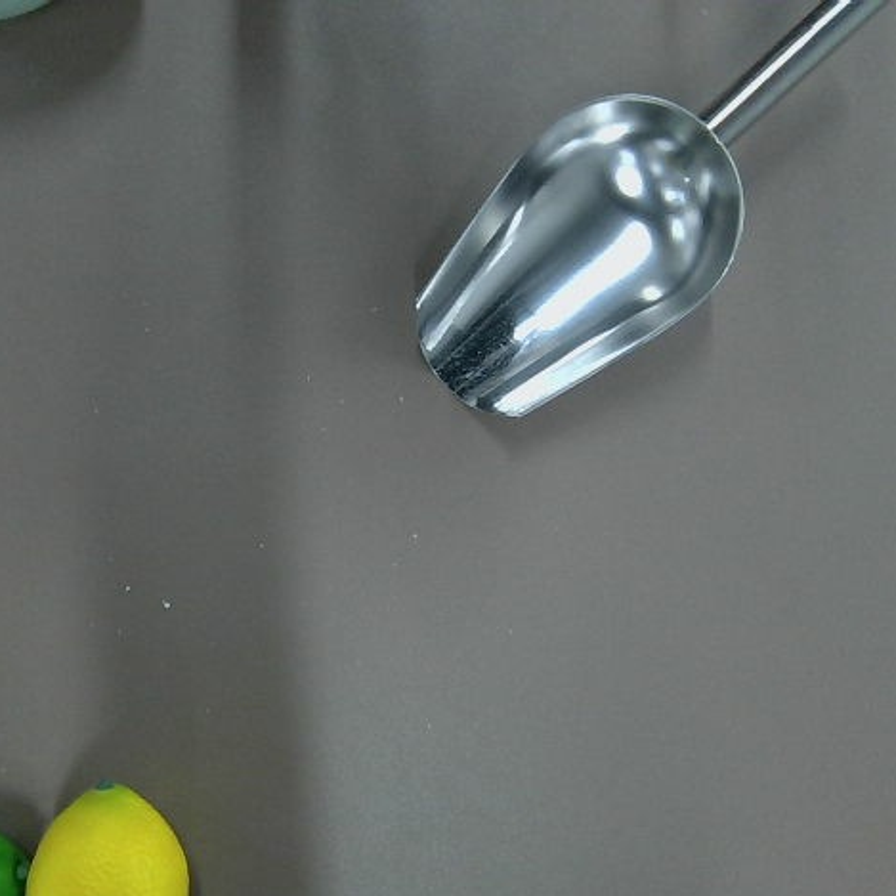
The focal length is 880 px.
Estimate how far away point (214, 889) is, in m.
0.403
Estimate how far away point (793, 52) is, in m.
0.352
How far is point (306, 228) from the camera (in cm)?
40.4
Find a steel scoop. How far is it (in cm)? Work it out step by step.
Pixel: (581, 258)
Opposite edges: (581, 109), (730, 258)
Size in pixels = sqrt((730 - 581)^2 + (258 - 109)^2) = 211 px
True size: about 8.7 cm
Distance = focal length * true size / size in pixels = 880 * 8.7 / 211 = 36.3 cm
